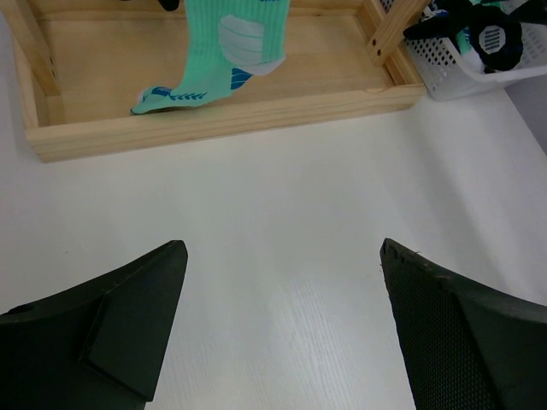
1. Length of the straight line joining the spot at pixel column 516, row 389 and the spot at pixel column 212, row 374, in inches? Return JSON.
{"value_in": 13.8}
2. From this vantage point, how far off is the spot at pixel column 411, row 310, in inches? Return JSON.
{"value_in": 4.4}
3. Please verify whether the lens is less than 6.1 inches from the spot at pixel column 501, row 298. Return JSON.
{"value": true}
